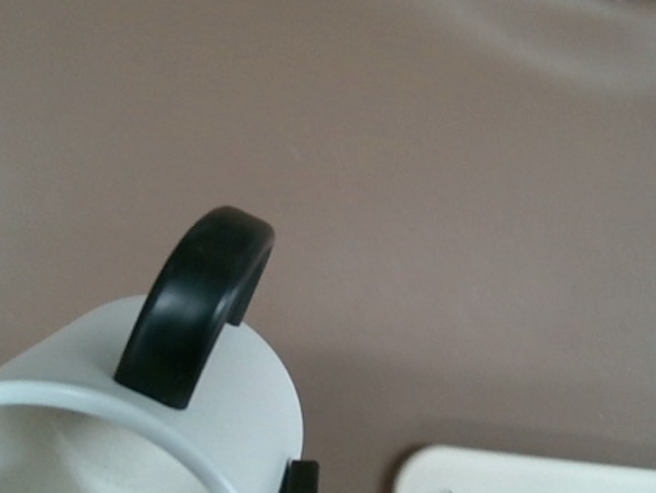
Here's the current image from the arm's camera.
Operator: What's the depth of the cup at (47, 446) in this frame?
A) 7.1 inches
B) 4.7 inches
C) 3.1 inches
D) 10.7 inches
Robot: A
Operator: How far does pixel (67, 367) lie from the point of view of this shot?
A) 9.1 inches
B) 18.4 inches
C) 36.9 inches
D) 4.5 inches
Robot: D
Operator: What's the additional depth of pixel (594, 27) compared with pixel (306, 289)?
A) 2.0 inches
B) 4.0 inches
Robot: B
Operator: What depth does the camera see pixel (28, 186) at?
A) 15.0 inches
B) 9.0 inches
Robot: A
